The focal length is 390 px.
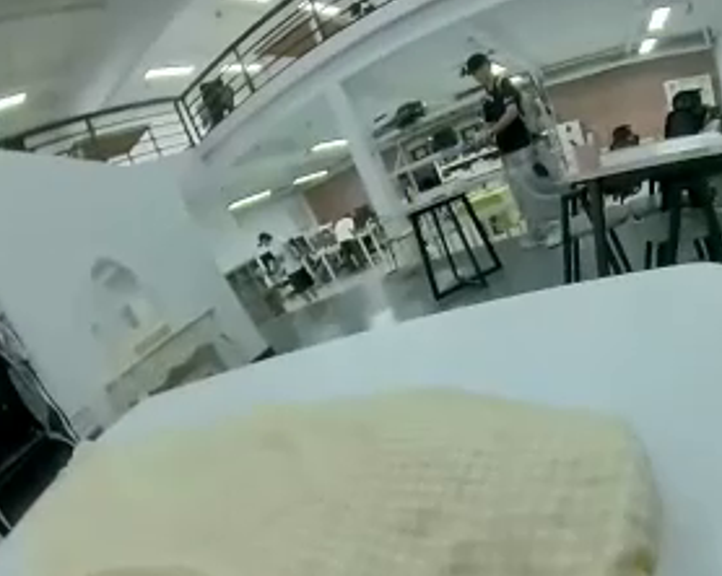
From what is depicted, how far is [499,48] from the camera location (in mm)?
5360

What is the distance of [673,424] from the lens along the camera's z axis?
0.398 ft

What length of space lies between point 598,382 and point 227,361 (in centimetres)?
394.8

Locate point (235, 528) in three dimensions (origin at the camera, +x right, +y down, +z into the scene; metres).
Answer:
(-0.079, 0.123, 0.203)

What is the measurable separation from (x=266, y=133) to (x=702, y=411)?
6.224 metres

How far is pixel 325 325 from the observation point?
4.458 metres

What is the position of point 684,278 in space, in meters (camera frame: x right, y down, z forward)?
(0.231, -0.022, 0.230)

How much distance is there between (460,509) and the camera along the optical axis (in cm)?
12.6

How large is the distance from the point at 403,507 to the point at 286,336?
4.986 metres

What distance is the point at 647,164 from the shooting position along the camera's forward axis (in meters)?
1.040

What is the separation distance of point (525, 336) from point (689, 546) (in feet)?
0.674

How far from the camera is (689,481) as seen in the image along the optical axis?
9.3 cm

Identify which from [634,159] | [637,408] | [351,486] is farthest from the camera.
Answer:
[634,159]

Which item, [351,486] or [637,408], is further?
[351,486]

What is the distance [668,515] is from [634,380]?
0.089m

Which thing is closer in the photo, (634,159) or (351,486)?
(351,486)

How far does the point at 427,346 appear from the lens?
1.119ft

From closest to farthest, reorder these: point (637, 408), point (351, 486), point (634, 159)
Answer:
point (637, 408), point (351, 486), point (634, 159)

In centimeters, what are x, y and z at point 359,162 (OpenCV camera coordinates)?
(-6.1, -148.9, 503.8)

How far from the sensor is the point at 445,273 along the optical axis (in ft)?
13.098

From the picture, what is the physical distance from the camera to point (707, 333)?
163 millimetres

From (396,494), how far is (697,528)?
12.3 cm
